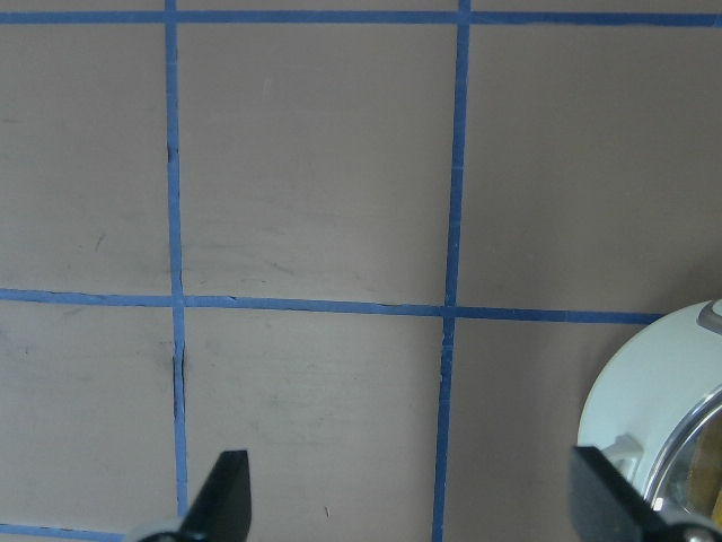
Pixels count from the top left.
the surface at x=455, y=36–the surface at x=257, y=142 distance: 18 cm
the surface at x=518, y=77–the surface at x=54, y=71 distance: 39 cm
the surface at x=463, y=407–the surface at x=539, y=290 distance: 12 cm
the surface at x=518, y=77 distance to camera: 42 cm
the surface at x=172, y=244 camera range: 46 cm
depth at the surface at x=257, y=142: 44 cm
